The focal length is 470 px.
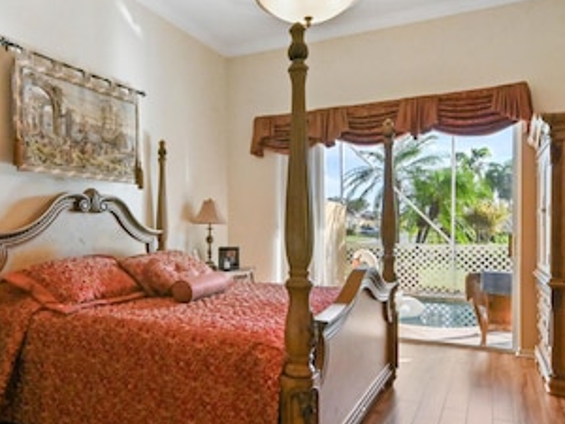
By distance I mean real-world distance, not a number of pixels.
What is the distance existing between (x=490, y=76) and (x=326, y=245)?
2.18 m

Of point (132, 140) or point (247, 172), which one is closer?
point (132, 140)

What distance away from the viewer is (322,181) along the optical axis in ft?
16.6

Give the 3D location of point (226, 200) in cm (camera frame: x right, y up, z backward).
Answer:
(-65, 12, -528)

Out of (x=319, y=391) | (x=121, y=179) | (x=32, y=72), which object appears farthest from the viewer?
(x=121, y=179)

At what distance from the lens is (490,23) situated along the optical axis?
14.2ft

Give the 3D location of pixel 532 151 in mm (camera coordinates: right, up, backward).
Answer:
(2100, 501, -4231)

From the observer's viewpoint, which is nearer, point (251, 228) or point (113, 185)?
point (113, 185)

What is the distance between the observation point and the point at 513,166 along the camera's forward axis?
437 cm

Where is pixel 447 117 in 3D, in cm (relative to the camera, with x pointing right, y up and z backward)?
(142, 81, -431)

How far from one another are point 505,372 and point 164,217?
3.03m

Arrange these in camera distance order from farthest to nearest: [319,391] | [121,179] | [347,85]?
1. [347,85]
2. [121,179]
3. [319,391]

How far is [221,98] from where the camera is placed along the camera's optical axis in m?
5.25

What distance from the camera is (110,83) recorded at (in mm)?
3629

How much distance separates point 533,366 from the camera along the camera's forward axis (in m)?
3.88

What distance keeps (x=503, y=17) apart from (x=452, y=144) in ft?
3.69

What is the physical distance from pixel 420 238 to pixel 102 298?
3304 millimetres

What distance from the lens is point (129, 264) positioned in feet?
10.3

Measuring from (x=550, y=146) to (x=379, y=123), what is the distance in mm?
1546

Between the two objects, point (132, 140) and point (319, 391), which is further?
point (132, 140)

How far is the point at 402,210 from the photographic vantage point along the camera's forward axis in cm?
494

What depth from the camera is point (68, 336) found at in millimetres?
2257

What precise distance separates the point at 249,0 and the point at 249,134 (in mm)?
1361
